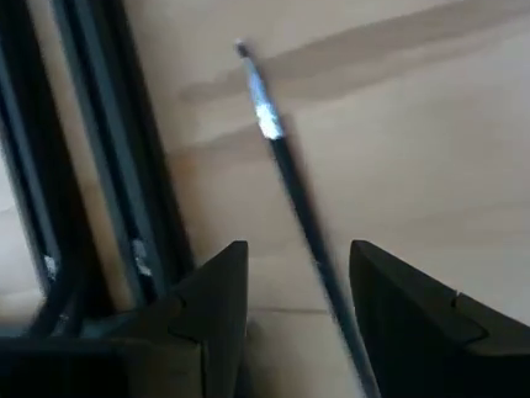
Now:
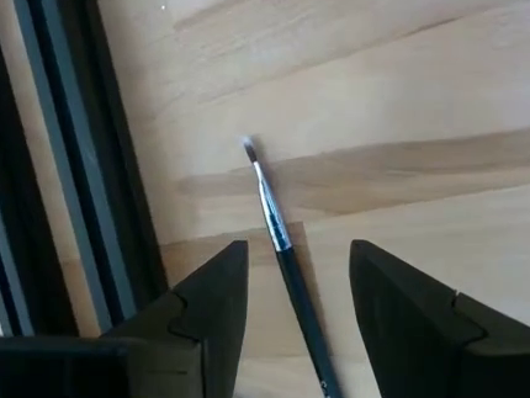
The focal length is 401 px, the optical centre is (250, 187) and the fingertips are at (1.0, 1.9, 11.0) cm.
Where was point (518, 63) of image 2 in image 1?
out of view
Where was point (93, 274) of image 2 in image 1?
[110, 193]
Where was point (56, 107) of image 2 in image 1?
[73, 35]
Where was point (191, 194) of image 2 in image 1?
[192, 101]
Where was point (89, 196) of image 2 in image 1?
[105, 121]
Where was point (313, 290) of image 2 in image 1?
[305, 176]
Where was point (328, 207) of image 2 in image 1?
[317, 94]
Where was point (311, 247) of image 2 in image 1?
[302, 133]
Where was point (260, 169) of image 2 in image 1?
[253, 66]
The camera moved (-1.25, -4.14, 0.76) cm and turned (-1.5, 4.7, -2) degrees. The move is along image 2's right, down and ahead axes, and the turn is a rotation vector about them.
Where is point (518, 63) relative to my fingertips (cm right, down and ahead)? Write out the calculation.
In image 1: out of view, so can't triangulate
Depth: about 10.6 cm
Right of the camera = (x - centre x) * depth / focal length = (518 - 250) * 10.6 / 401 = 7.1 cm
Down from the camera = (y - centre y) * depth / focal length = (63 - 187) * 10.6 / 401 = -3.3 cm
From the fingertips = (right, down, depth) - fingertips = (7.1, -3.3, 10.6) - (1.0, 1.9, 11.0) = (6.1, -5.2, -0.4) cm
If I closed now, would that point be between the fingertips? no
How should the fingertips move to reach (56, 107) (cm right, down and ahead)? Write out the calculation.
In image 1: (73, 35)
Lens distortion: small
Without the rotation = (73, 35) rotated by (1.5, -4.7, 2) degrees = (36, 9)
Shift in y = 9 - 107 = -98 px
Pixels from centre = 9 - 187 = -178 px
Depth = (focal length * move down - pixels from centre * move ahead) / shift = (401 * (-4.14) - (-178) * 0.76) / (-98) = (-1660.14 - (-135.28)) / (-98) = -1524.86 / (-98) = 15.6 cm
Right of the camera = (x - centre x) * depth / focal length = (56 - 250) * 15.6 / 401 = -7.5 cm
Down from the camera = (y - centre y) * depth / focal length = (107 - 187) * 15.6 / 401 = -3.1 cm
From the fingertips = (right, down, depth) - fingertips = (-7.5, -3.1, 15.6) - (1.0, 1.9, 11.0) = (-8.5, -5.0, 4.6) cm
If I closed now, would that point be between the fingertips? no
